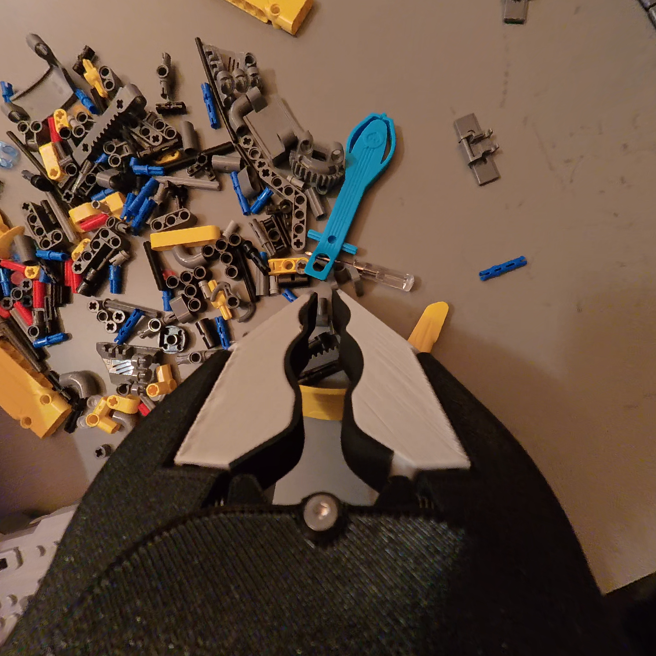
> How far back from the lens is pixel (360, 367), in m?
0.091 m
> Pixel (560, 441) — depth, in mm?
157 mm
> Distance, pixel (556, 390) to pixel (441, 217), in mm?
111 mm
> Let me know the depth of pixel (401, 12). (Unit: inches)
6.5 in
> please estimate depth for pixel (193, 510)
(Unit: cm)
5.6 cm
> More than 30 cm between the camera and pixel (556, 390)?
no
